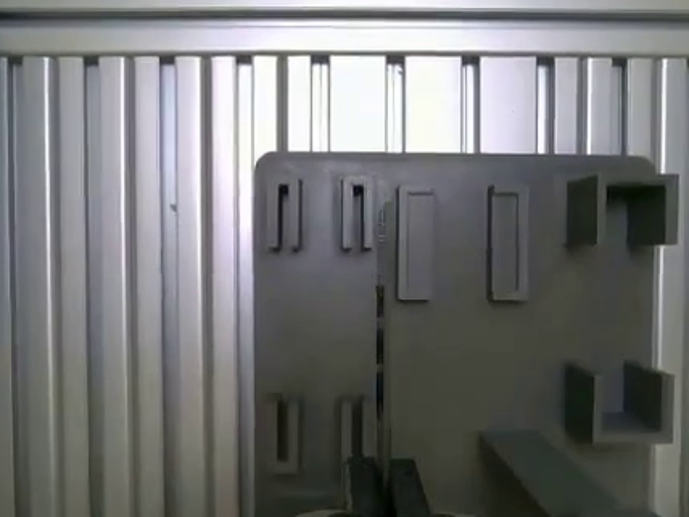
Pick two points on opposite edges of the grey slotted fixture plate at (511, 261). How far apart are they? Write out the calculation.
True span ≈ 20.6 cm
Edge pixels: (256, 338), (651, 338)
Apparent span = 651 - 256 = 395 px
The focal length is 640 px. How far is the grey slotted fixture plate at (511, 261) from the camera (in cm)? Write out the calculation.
Distance from the camera = focal length × true span / apparent span = 640 × 20.6 / 395 = 33.4 cm
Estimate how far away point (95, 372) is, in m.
0.334
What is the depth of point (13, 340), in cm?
33.3
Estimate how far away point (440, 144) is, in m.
0.332
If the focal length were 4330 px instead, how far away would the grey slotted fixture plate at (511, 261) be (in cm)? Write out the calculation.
Distance from the camera = focal length × true span / apparent span = 4330 × 20.6 / 395 = 225.8 cm
